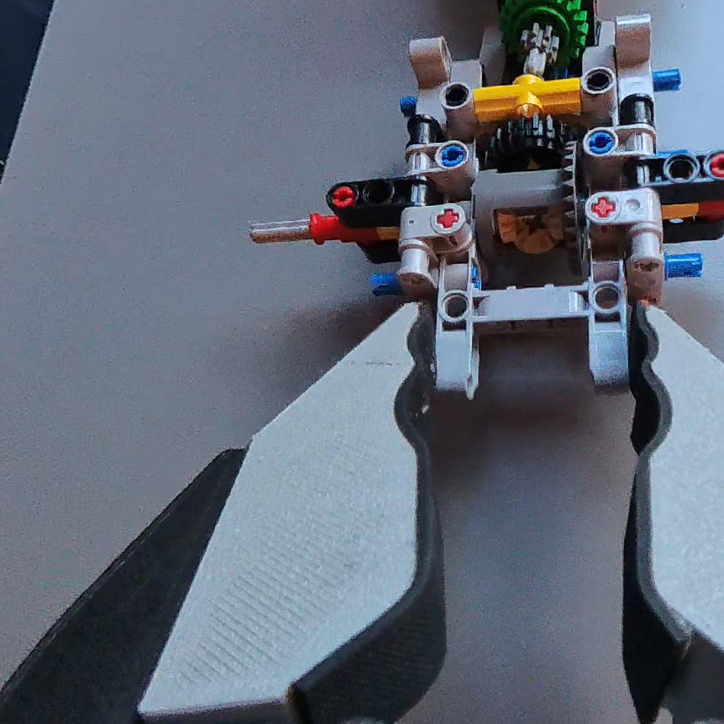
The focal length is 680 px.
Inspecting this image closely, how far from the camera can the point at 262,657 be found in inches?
2.77

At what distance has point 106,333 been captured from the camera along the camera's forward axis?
0.208 metres

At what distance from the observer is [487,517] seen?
0.162m

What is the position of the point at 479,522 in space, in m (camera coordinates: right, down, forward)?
(0.030, 0.040, 0.162)

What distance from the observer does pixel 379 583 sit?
0.075 m

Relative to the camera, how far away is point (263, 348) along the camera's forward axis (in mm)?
191

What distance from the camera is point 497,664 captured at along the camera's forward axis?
151 mm

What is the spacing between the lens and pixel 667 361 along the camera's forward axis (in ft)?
0.339

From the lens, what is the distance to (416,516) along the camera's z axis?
83 millimetres

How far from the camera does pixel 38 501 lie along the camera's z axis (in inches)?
7.83
